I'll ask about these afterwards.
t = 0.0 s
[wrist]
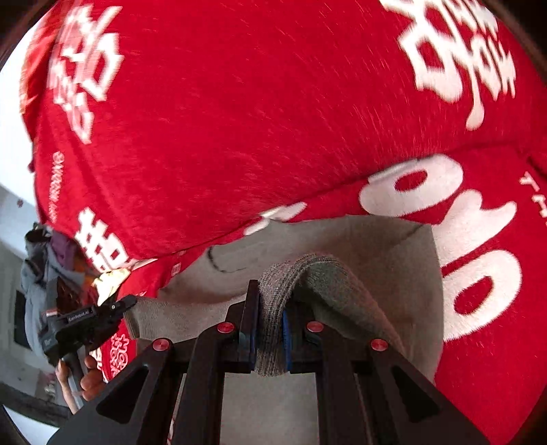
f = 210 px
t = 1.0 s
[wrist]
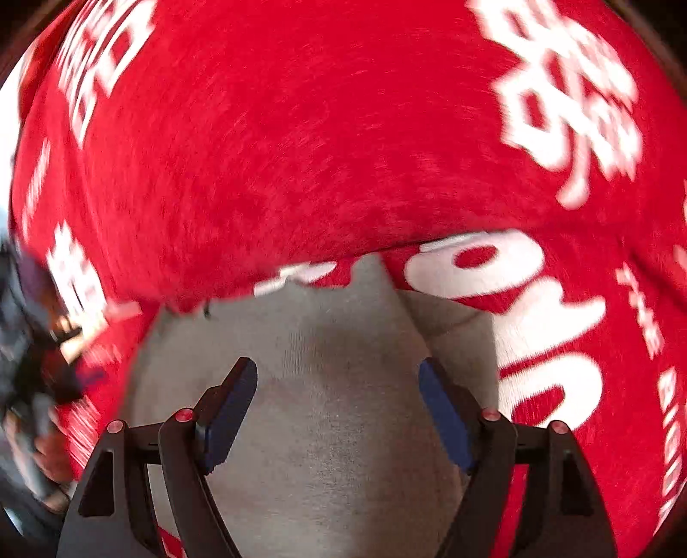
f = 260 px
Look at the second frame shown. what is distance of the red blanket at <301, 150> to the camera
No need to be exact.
Estimated at 15 cm.
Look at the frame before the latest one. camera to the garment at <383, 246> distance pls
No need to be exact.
Its depth is about 17 cm.
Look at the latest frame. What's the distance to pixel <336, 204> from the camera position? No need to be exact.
Roughly 18 cm.
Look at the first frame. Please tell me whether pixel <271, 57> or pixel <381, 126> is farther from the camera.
Looks like pixel <381, 126>.
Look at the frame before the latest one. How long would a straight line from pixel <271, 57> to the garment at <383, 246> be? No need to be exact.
I get 18 cm.
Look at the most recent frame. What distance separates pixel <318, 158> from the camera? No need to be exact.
15 cm.
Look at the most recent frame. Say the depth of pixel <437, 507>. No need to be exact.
10 cm or so.
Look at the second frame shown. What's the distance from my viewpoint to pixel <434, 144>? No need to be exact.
Looks like 13 cm.
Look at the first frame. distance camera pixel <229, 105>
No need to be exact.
Pixel <229, 105> sits about 16 cm away.
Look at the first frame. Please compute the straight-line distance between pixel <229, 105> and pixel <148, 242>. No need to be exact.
Roughly 33 cm.
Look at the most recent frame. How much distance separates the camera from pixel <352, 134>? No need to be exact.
Close to 14 cm.
